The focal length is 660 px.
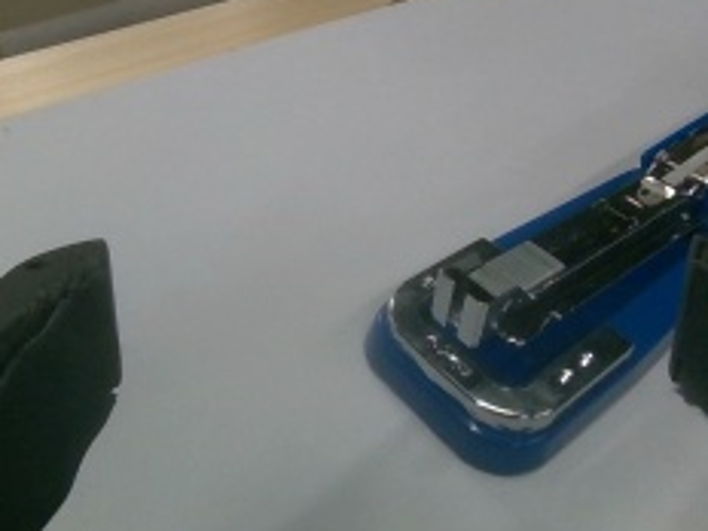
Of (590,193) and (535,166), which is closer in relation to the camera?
(590,193)

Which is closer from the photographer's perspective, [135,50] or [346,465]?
[346,465]

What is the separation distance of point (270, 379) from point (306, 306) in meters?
0.028

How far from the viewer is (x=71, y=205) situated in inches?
8.95

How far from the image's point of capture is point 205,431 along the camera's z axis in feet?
0.548

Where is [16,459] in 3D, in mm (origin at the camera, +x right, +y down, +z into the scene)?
(-35, 20, 69)

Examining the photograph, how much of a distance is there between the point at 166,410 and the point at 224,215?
3.12 inches

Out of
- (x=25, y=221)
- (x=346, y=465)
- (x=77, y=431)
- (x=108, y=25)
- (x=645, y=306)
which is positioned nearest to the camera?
(x=77, y=431)

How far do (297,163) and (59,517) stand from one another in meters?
0.147

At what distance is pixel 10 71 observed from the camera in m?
0.336

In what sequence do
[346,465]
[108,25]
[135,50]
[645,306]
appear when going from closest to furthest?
1. [346,465]
2. [645,306]
3. [135,50]
4. [108,25]

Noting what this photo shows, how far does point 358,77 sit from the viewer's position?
302mm

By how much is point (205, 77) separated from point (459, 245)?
148mm

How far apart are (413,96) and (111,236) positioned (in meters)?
0.146

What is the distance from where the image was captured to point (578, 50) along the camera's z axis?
13.04 inches

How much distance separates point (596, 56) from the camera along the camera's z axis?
0.326 m

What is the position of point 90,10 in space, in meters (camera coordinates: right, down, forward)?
(-0.561, -0.542, 1.356)

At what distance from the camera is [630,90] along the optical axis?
30.4cm

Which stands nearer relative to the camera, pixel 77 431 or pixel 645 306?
pixel 77 431

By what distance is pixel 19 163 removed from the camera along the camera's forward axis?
24.3 centimetres

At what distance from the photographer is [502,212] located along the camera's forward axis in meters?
0.236

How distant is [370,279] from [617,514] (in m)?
0.092

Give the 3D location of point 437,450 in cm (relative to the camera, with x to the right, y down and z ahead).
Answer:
(2.0, 4.5, 16.7)
